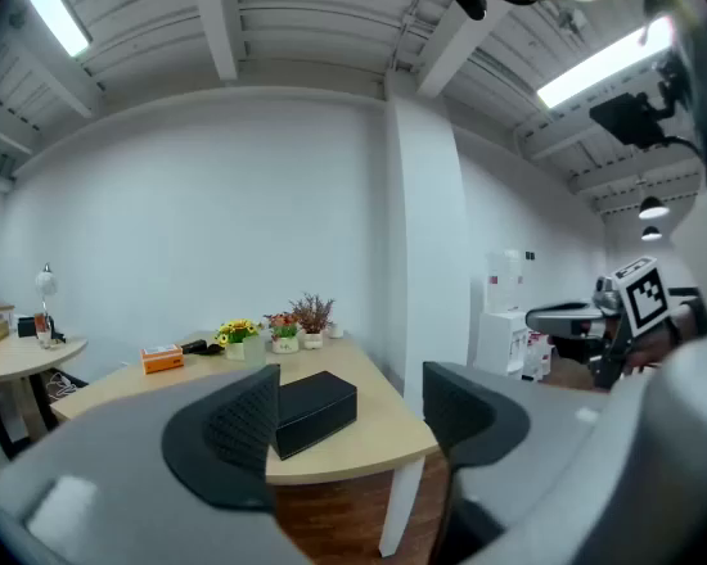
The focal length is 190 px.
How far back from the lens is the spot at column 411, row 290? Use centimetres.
Somewhere near 114.6 centimetres.

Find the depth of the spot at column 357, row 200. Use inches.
Roughly 52.1 inches from the viewpoint.

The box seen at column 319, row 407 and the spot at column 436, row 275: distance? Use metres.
Somewhere around 1.061 metres.

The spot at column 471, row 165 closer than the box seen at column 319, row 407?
No

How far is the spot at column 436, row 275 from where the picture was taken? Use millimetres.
Somewhere near 1182 millimetres.

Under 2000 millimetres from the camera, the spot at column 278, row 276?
Yes

